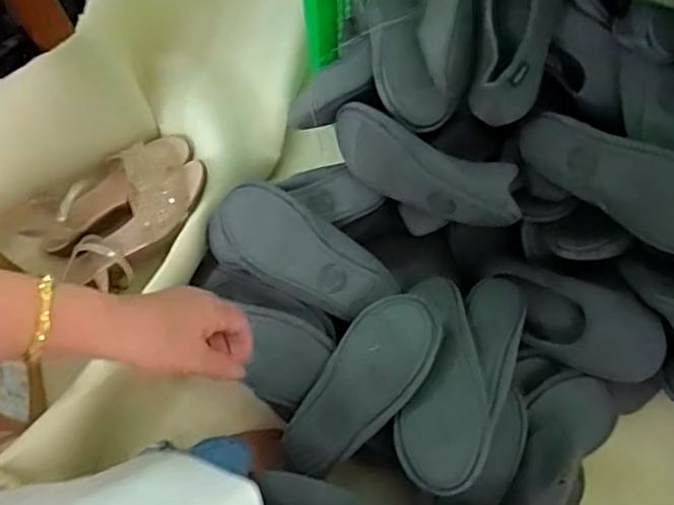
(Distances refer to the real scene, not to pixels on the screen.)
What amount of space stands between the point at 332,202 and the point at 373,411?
0.252m

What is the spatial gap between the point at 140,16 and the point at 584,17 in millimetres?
644

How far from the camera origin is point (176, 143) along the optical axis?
33.87 inches

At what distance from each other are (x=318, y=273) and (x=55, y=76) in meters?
0.462

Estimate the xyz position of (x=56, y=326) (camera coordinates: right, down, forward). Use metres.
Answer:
(-0.177, 0.046, 0.386)

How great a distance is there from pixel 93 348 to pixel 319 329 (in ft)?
1.097

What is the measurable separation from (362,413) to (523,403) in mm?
208

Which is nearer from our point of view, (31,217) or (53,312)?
(53,312)

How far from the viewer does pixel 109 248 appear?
815 mm

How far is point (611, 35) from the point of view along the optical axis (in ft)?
2.282

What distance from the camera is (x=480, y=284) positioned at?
74.1cm

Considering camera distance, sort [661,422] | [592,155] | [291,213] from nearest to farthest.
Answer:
[592,155], [291,213], [661,422]

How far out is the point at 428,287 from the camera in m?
0.737

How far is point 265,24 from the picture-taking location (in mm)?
1047

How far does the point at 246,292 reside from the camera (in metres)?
0.804

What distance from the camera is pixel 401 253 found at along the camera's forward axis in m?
0.849

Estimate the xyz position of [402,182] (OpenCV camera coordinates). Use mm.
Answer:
(77, -83, 717)

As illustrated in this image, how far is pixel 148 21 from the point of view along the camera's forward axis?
3.140ft

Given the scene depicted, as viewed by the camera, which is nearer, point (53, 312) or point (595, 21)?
point (53, 312)

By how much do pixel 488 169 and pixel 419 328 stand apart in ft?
0.641

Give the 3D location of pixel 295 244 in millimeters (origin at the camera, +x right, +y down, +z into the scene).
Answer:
(-48, -9, 722)

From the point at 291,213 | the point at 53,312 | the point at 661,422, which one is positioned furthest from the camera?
the point at 661,422

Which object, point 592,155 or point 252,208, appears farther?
point 252,208
